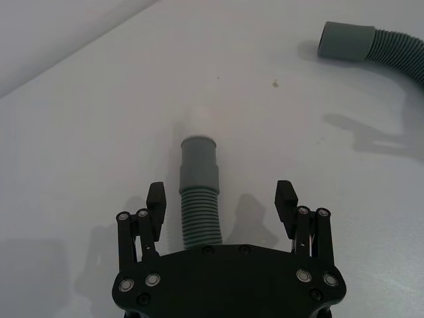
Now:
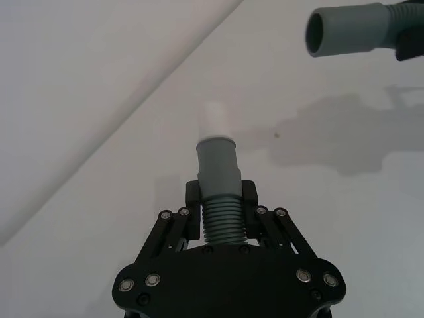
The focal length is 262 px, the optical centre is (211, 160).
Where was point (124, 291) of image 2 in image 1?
on the gripper
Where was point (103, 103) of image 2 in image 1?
out of view
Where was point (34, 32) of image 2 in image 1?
out of view
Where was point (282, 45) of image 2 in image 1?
out of view
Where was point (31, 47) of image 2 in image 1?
out of view
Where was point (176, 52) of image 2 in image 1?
out of view
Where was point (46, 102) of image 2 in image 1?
out of view
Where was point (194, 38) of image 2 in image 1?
out of view
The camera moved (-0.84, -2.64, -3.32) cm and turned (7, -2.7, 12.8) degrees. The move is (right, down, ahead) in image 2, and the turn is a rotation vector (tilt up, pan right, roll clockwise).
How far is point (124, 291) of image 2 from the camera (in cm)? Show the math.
In image 1: it moves with the camera, so can't triangulate
Depth ≈ 9.1 cm
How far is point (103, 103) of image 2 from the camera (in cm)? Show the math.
In image 1: out of view, so can't triangulate
Depth ≈ 25.4 cm
